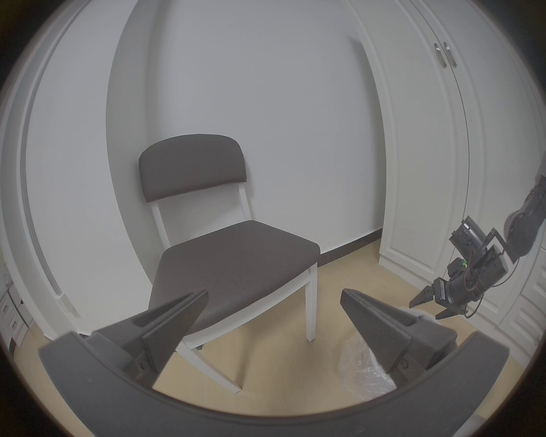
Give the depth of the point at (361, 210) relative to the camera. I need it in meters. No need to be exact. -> 0.92 meters
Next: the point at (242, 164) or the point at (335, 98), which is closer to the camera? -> the point at (242, 164)
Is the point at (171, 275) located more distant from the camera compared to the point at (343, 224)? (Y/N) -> N
